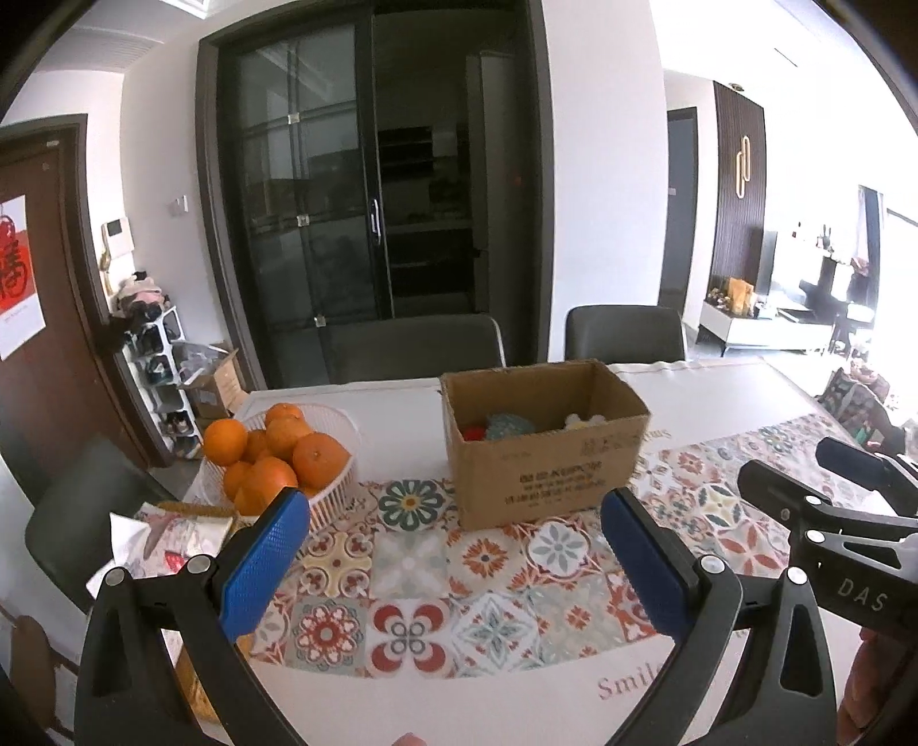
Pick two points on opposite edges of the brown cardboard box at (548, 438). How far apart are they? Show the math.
Real size ≈ 20.9 cm
Opposite edges: (541, 364), (557, 516)
Size in pixels = √((557 - 541)² + (516 - 364)²) = 153 px
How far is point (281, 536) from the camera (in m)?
0.09
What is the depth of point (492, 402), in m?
0.50
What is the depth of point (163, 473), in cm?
149.7
